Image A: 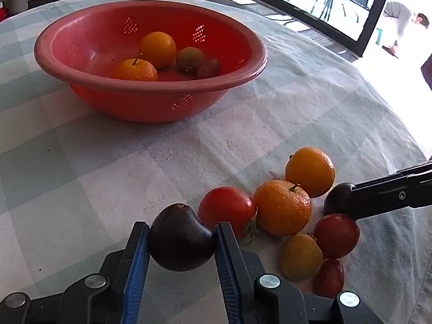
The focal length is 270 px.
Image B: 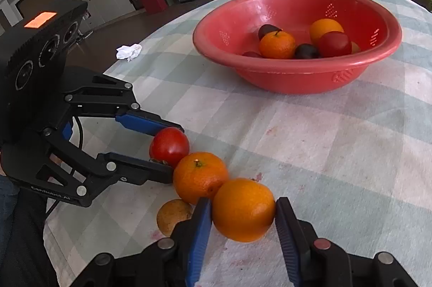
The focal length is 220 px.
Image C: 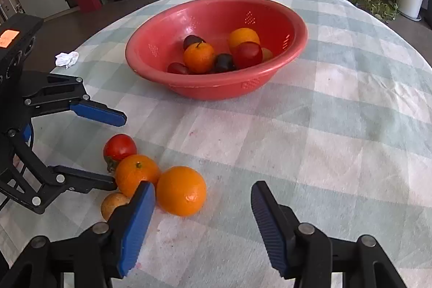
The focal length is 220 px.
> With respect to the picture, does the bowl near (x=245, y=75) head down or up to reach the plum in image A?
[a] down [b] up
a
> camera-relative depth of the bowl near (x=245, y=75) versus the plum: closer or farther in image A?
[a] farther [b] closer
a
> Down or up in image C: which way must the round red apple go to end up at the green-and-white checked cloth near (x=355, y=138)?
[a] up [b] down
b
